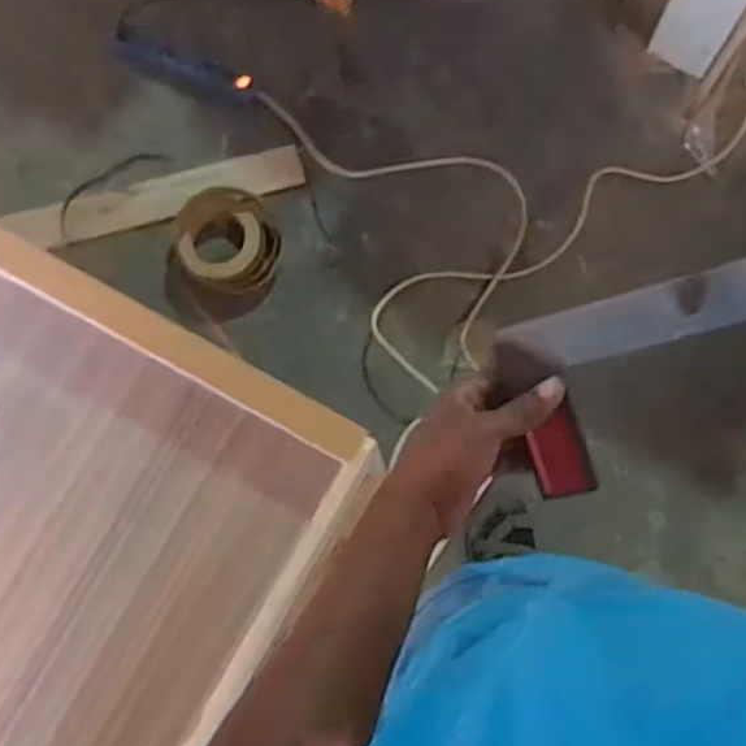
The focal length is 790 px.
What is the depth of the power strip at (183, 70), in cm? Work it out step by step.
Opposite edges: (113, 43), (254, 97)
True span ~ 29.0 cm
Apparent span = sqrt((254 - 113)**2 + (97 - 43)**2) = 151 px
Depth = focal length * true span / apparent span = 790 * 29.0 / 151 = 151.7 cm
